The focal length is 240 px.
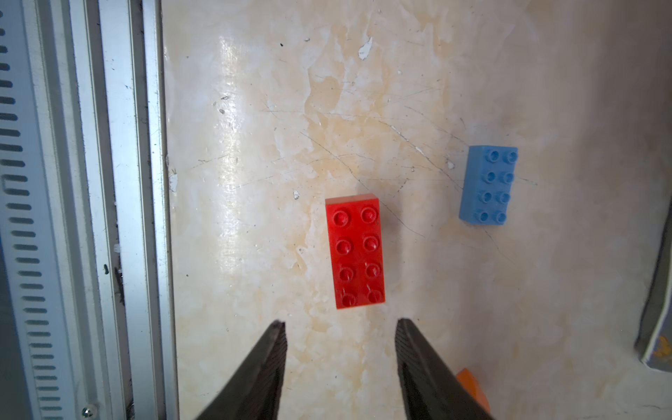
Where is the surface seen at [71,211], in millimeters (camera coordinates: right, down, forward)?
(-225, 4, 197)

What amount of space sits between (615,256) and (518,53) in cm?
22.9

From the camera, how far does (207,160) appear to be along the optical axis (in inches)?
7.92

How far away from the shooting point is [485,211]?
0.205 m

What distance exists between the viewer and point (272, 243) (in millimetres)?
219

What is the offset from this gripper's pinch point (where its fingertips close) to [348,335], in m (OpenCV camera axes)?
(0.010, 0.074, 0.149)

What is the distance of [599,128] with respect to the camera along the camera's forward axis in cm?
22.4

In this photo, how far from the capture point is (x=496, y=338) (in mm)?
259

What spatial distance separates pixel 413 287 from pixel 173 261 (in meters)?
0.231

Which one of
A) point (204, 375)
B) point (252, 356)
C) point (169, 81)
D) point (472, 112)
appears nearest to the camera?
point (252, 356)

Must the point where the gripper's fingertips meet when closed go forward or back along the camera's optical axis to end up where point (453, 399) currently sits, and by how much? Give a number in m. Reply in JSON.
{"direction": "back", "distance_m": 0.035}

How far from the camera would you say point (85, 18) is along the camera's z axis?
6.92 inches

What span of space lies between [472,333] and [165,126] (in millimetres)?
352

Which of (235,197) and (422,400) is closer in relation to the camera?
(422,400)

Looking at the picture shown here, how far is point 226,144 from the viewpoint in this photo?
0.200 meters

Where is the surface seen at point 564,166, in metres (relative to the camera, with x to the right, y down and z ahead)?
(0.219, -0.036, 0.228)

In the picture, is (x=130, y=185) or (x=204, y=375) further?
(x=204, y=375)

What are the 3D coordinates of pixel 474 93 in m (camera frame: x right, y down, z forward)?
(0.120, -0.093, 0.209)

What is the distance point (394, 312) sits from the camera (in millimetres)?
243

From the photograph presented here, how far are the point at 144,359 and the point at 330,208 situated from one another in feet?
0.815

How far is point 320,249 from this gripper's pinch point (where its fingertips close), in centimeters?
13.1

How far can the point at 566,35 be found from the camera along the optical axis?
205mm

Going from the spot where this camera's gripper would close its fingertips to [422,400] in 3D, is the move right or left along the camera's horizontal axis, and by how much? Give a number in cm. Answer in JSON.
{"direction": "right", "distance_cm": 2.7}

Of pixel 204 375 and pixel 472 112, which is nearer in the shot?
pixel 472 112

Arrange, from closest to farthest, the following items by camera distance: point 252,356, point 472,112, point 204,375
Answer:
point 252,356 < point 472,112 < point 204,375

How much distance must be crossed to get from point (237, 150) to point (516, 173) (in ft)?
0.849
